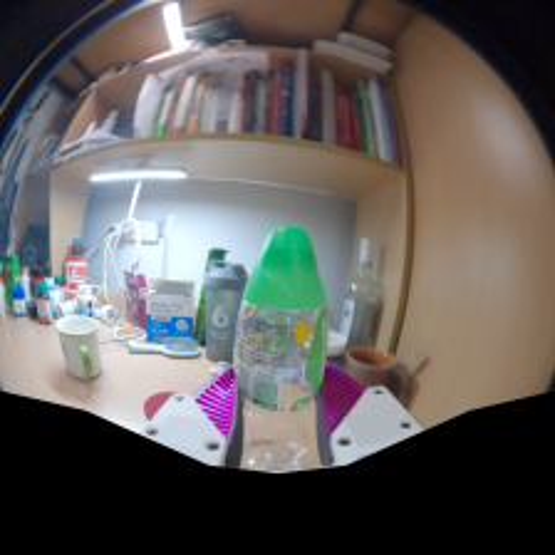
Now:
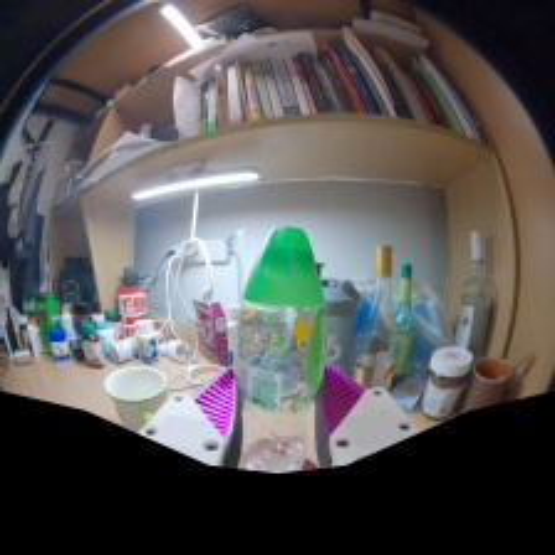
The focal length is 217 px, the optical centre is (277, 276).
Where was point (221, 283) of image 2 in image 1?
[148, 259]
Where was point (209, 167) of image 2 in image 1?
[151, 162]
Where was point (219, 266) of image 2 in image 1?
[149, 245]
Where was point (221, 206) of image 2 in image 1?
[158, 192]
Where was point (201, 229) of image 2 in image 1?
[138, 211]
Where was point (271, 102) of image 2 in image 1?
[209, 115]
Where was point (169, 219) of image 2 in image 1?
[114, 198]
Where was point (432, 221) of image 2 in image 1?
[341, 227]
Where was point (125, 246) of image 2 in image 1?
[76, 219]
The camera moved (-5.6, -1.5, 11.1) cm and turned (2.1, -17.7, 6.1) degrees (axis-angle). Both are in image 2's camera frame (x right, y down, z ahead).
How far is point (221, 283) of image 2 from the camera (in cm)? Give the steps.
In image 1: (148, 259)
Lens distortion: too large to triangulate
Depth by eye ≈ 68.7 cm
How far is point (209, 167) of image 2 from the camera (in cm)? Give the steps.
In image 1: (151, 162)
Lens distortion: too large to triangulate
Depth by eye ≈ 38.2 cm
